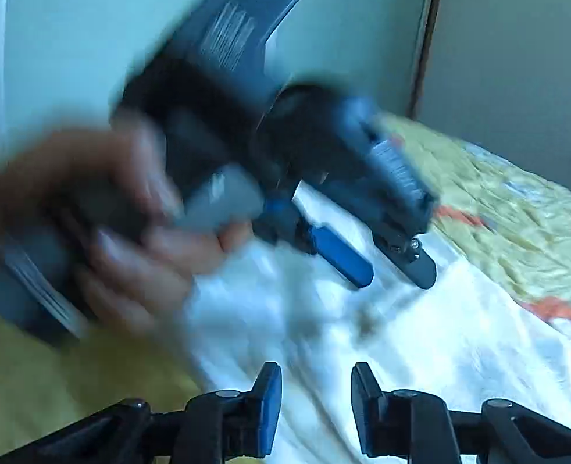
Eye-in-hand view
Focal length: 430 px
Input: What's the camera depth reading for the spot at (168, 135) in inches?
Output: 6.5 inches
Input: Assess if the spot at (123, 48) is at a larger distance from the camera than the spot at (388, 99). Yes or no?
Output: No
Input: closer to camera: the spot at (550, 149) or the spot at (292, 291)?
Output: The spot at (292, 291)
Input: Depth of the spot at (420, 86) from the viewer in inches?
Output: 65.9 inches
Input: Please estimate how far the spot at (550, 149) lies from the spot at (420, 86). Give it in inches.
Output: 23.5 inches
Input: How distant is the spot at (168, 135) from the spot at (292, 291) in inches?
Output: 5.7 inches
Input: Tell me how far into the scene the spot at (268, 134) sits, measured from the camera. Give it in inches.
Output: 7.2 inches
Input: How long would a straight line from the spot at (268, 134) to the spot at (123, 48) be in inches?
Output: 35.4 inches
